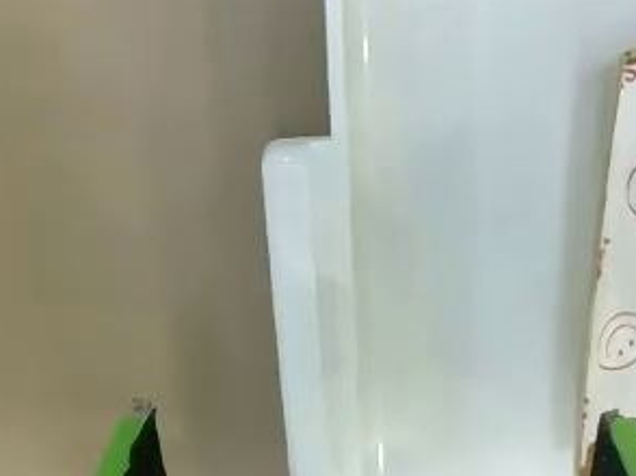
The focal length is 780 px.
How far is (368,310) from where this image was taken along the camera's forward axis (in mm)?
202

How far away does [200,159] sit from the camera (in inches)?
7.90

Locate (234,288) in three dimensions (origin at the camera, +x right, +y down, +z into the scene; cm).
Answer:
(-2.3, 1.4, 21.4)

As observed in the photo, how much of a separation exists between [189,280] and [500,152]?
9.0 cm

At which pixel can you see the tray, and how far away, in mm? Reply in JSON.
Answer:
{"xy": [301, 334], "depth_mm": 193}

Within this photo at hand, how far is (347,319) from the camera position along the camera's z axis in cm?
19.4

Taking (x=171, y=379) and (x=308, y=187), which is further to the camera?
(x=171, y=379)

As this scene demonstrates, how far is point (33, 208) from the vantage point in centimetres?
20.7

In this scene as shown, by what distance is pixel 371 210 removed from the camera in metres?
0.192

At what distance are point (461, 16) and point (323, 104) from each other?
4.1cm

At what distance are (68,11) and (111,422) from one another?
123 mm

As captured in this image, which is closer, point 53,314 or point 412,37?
point 412,37

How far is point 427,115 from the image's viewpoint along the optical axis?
0.605 ft

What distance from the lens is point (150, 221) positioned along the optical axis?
208 millimetres

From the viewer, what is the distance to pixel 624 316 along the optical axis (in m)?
0.205

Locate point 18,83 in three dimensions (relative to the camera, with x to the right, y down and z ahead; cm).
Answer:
(-7.9, -4.0, 19.4)

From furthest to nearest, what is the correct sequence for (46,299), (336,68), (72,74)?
(46,299), (72,74), (336,68)
